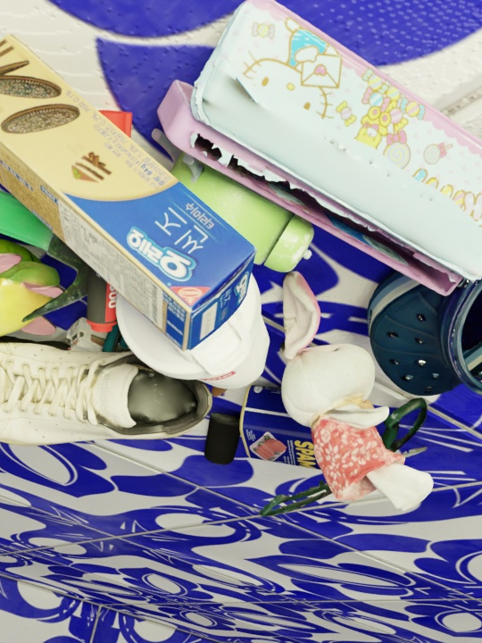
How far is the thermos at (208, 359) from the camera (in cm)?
60.8
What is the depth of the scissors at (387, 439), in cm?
85.5
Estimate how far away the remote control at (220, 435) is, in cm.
99.6
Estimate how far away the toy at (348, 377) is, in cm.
65.8
